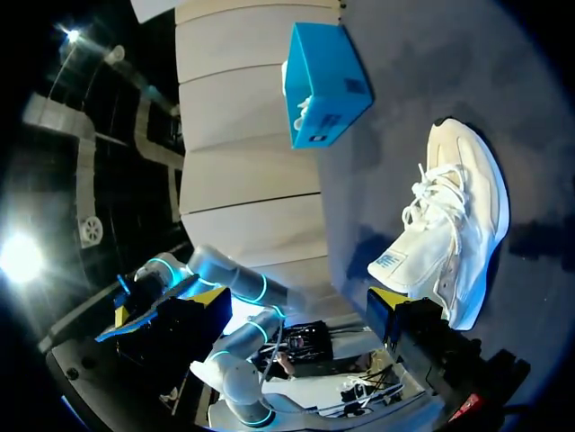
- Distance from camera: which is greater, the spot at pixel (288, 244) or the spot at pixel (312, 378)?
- the spot at pixel (312, 378)
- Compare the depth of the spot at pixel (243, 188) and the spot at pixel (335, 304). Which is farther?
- the spot at pixel (335, 304)
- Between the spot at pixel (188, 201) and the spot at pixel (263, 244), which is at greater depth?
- the spot at pixel (263, 244)
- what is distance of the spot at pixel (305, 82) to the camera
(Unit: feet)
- 2.0 feet
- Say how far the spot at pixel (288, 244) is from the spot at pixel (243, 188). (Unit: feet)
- 2.4 feet
